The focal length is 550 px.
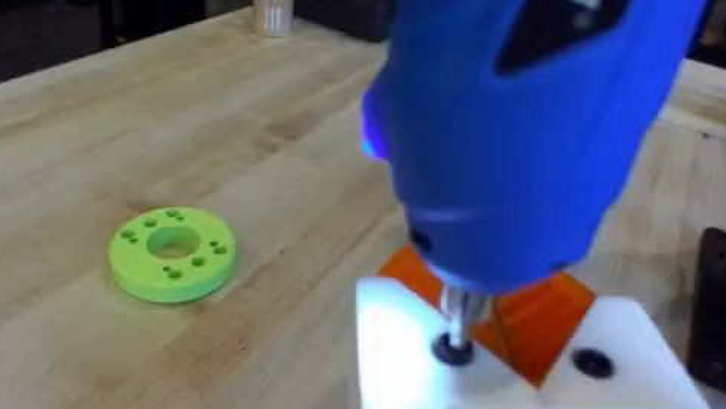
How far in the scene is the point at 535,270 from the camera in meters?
0.130

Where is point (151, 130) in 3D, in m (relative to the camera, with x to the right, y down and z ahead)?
(-0.213, -0.074, 0.543)

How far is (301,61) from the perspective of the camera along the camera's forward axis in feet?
2.435

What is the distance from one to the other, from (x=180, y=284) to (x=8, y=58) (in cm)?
246.2

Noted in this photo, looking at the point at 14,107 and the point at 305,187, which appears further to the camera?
the point at 14,107

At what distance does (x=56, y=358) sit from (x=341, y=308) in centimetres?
18.3

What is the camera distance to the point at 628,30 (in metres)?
0.099

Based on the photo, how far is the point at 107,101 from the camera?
0.578 metres

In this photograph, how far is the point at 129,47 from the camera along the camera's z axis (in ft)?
2.287

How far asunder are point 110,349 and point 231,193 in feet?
0.604

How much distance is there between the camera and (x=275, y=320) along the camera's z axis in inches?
14.45

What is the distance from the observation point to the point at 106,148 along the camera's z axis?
0.506 meters

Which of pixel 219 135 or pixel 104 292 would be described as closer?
pixel 104 292

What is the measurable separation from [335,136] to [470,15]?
493mm

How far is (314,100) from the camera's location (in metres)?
0.655

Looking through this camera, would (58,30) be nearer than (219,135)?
No

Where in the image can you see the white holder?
[530, 408]

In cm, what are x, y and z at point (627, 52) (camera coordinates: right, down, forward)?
(4.6, -2.7, 10.1)

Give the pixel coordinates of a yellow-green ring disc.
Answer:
(172, 254)
